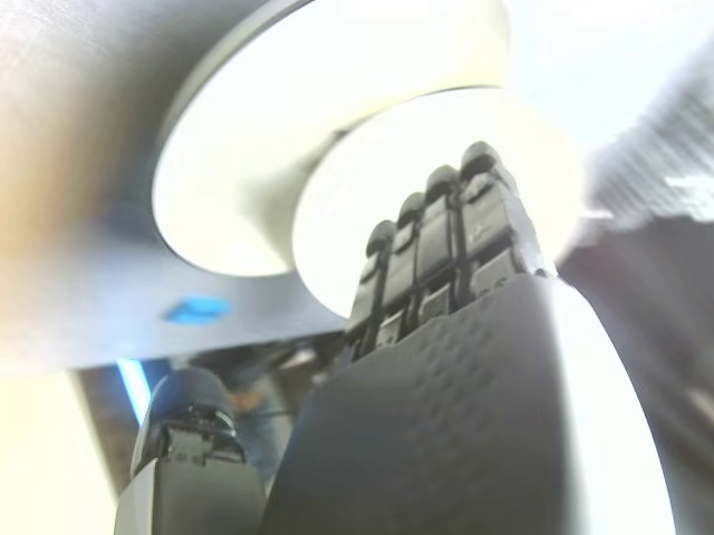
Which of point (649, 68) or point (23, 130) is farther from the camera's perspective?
point (649, 68)

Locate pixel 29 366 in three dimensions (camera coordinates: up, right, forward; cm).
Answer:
(-5.4, -23.3, 23.7)

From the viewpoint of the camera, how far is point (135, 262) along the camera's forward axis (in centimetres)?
20.6

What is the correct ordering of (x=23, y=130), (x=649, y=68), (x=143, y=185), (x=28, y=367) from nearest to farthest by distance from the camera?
(x=23, y=130) < (x=143, y=185) < (x=28, y=367) < (x=649, y=68)

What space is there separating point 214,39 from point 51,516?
524 millimetres

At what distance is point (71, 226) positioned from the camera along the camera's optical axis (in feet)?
0.526

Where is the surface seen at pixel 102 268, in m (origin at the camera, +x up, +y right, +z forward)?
(0.009, -0.150, 0.195)

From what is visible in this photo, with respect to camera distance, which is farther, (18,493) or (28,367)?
(18,493)

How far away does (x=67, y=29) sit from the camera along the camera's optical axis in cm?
9.9

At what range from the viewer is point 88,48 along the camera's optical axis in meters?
0.106

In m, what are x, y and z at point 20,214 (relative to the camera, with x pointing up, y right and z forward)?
(0.028, -0.142, 0.141)

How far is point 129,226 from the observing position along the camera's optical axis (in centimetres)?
18.0

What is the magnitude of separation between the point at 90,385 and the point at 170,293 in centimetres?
33.9

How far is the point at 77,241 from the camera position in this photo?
169 millimetres

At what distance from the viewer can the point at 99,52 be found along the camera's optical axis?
0.109 meters

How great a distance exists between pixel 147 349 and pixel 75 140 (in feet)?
0.762

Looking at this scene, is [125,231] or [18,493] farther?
[18,493]

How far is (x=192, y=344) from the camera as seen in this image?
357mm

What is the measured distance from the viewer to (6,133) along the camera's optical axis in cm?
11.3

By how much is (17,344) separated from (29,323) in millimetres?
25

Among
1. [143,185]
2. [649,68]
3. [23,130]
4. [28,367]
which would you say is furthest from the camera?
[649,68]

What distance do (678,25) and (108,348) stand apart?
512 mm

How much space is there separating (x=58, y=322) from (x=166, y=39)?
188 mm
